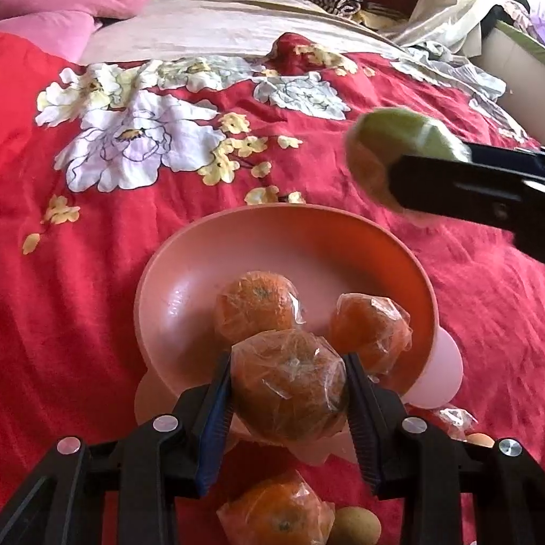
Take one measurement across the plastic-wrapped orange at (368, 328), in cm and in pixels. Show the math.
Physical size ≈ 3.9 cm
Edges: (336, 306), (402, 352)
Size in the image = sqrt((402 - 336)^2 + (352 - 306)^2) = 80 px
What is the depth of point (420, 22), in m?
1.072
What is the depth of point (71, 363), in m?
0.131
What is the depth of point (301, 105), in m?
0.291
